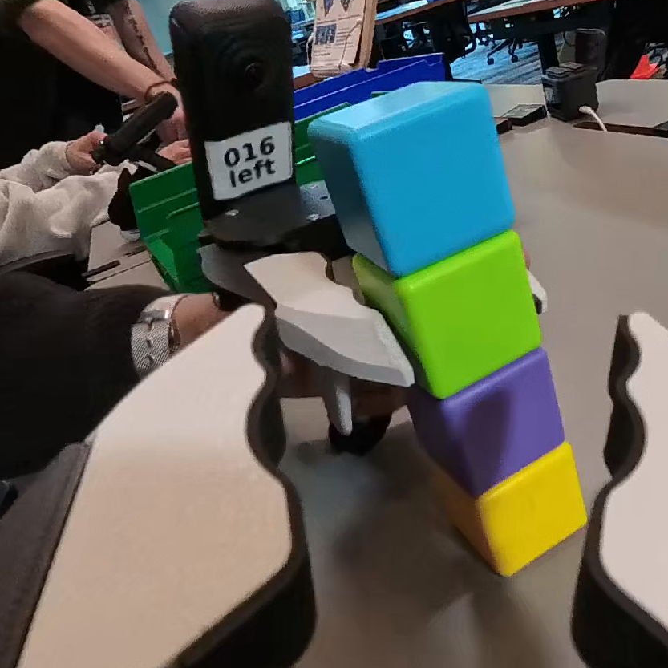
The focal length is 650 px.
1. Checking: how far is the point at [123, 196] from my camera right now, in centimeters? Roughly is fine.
That's 90 cm.
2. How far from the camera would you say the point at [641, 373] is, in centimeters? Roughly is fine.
About 10 cm from the camera.
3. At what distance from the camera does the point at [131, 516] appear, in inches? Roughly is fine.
The depth is 3 in.
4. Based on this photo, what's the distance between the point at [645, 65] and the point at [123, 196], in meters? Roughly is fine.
approx 3.28 m
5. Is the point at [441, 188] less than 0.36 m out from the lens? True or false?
true
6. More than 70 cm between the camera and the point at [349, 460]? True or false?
false
